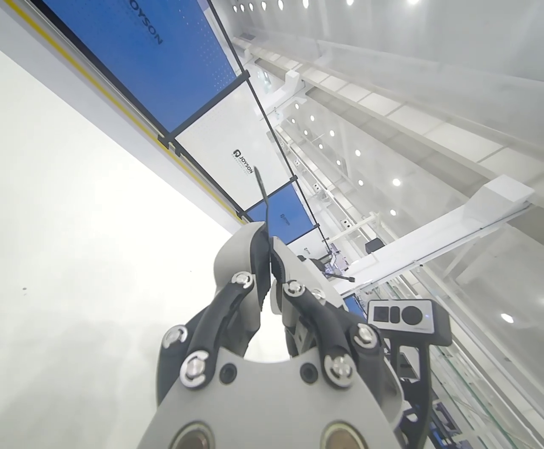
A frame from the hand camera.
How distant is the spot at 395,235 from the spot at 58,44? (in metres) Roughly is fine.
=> around 7.1 m
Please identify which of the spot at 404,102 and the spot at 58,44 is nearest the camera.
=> the spot at 58,44
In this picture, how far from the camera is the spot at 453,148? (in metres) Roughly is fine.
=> around 3.6 m
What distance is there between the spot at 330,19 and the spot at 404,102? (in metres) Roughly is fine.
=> around 3.1 m
